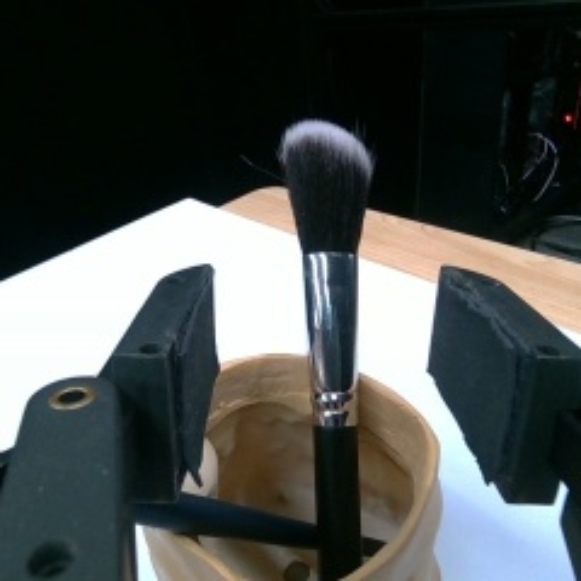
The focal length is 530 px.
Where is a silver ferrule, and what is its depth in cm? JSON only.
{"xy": [328, 269], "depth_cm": 11.6}
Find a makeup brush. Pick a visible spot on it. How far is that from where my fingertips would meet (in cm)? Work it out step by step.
Where the fingertips would meet: at (321, 321), depth ~ 11.2 cm
Makeup brush: at (325, 158), depth ~ 10.2 cm
Ahead = object depth - fingertip depth = 10.2 - 11.2 = -1.0 cm
Right of the fingertips ~ 0.0 cm
Down from the fingertips ~ -3.2 cm
Total distance = sqrt(ahead**2 + right**2 + down**2) = sqrt((-1.0)**2 + 0.0**2 + (-3.2)**2) = 3.4 cm
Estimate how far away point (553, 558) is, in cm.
17.1
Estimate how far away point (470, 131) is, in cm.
134.3
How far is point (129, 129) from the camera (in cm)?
78.8
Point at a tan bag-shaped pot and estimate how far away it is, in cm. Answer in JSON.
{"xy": [257, 429], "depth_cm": 16.7}
